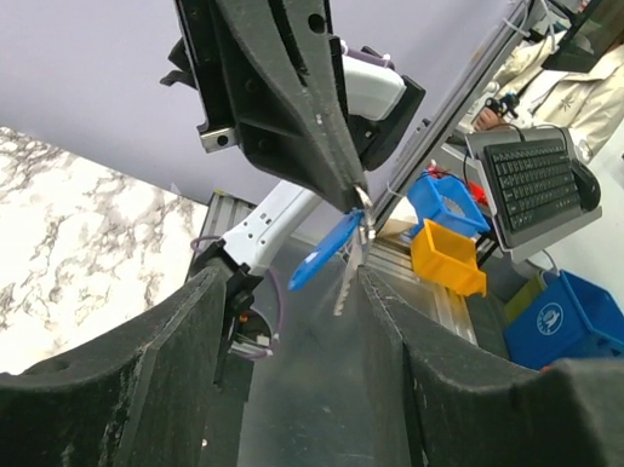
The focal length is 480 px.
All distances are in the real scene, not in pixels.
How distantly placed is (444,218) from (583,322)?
1.357 metres

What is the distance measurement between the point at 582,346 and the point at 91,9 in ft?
7.199

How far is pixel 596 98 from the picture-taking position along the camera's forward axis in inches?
58.31

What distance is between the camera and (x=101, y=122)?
834 mm

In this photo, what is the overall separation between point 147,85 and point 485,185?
1.857 feet

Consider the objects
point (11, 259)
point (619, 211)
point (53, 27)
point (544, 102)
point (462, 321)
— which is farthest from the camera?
point (619, 211)

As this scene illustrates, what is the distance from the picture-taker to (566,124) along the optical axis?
1.535m

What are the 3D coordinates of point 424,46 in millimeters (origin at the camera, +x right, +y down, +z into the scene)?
(178, -295, 738)

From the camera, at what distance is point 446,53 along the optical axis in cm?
74.5

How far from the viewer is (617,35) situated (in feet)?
2.372

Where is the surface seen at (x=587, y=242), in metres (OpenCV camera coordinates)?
(1.526, 0.050, 2.622)

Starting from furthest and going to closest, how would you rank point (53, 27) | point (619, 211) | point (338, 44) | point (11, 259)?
point (619, 211) > point (53, 27) > point (11, 259) > point (338, 44)

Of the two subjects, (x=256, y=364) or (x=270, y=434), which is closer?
(x=270, y=434)

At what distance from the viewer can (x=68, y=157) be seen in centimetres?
81.4

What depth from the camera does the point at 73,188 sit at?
0.771m

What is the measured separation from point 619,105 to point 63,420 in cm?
177.0

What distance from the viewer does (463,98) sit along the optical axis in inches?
29.83

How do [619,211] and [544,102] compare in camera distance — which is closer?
[544,102]

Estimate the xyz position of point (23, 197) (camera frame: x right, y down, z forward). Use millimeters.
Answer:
(-437, -54, 711)

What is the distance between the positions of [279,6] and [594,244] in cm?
284.8

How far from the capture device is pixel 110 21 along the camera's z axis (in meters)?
0.722

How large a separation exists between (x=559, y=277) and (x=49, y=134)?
7.413 feet
